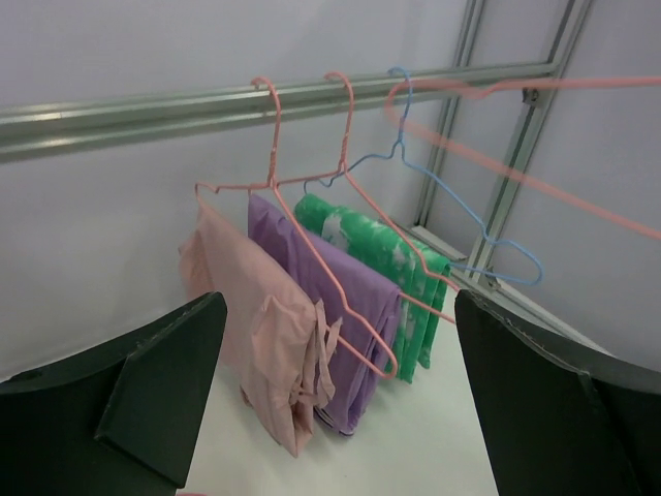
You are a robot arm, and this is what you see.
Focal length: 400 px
Question: The surface at x=555, y=415 is how far from the camera?
Options: 45mm | 79mm
Answer: 79mm

Question: depth from camera for the surface at x=543, y=78
Options: 639mm | 1339mm | 145mm | 305mm
Answer: 639mm

Question: depth of the surface at x=346, y=362
Options: 510mm | 197mm | 317mm | 123mm
Answer: 510mm

